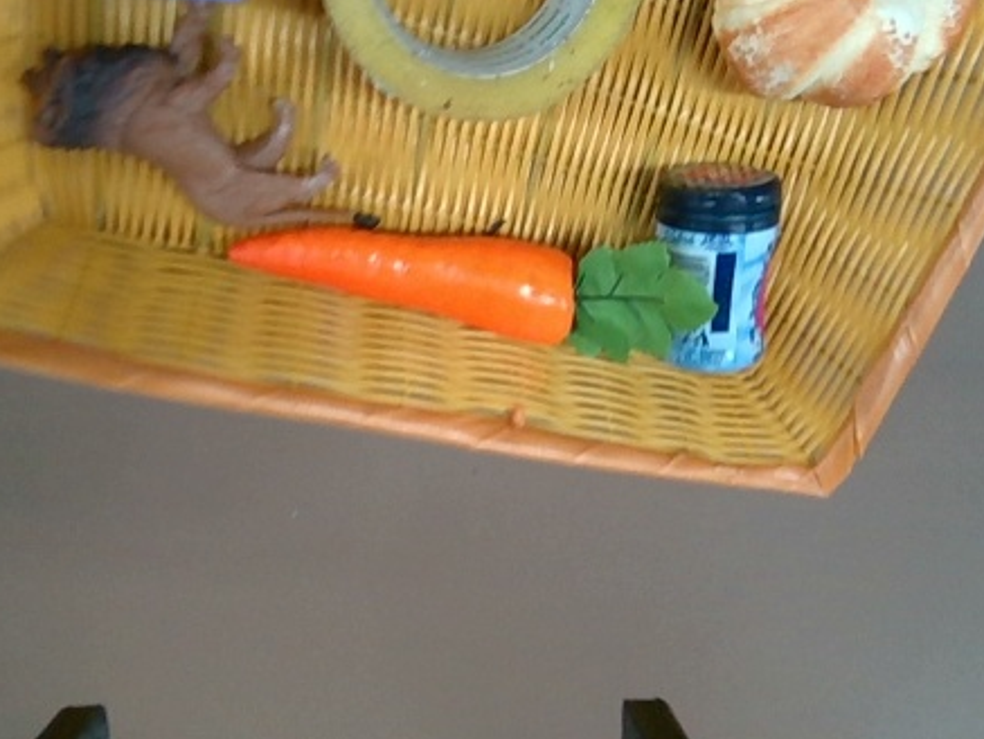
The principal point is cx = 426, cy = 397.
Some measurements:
In inches, what is the displacement from the camera's optical center to the tape? Use the axes x forward, y right, z down.

(11.8, 1.2, -4.4)

Locate the golden croissant in 3D relative to the camera. Output x, y, z in inches, where the axes are x forward, y right, z down.

(11.9, 5.4, -5.2)

